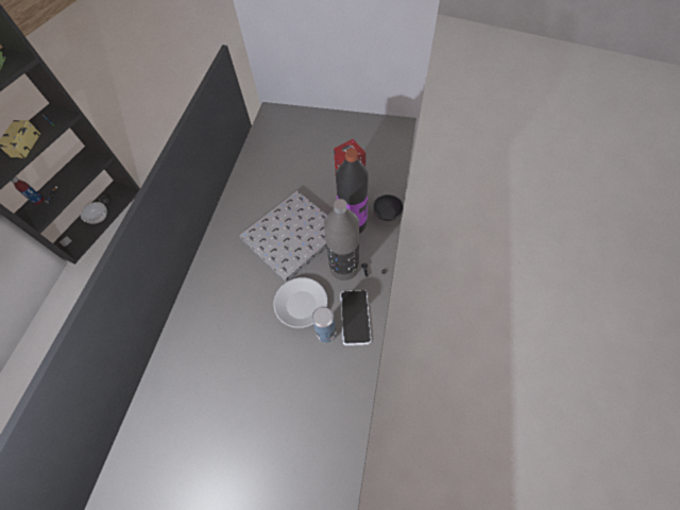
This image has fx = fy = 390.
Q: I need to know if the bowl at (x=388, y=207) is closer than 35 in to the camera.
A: no
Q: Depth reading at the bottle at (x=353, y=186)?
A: 40.0 in
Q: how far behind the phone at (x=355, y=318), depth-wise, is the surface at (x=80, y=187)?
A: 31.8 in
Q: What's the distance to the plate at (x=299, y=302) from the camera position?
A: 43.7 in
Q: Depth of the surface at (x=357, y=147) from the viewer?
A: 43.5 in
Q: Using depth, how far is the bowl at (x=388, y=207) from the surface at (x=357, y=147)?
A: 9.5 in
